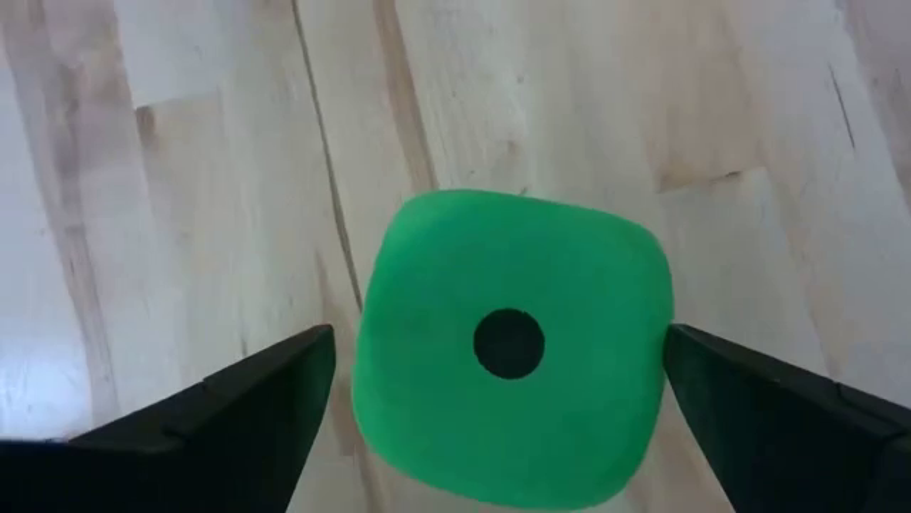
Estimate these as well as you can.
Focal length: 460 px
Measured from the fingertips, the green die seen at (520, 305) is one centimetre away.
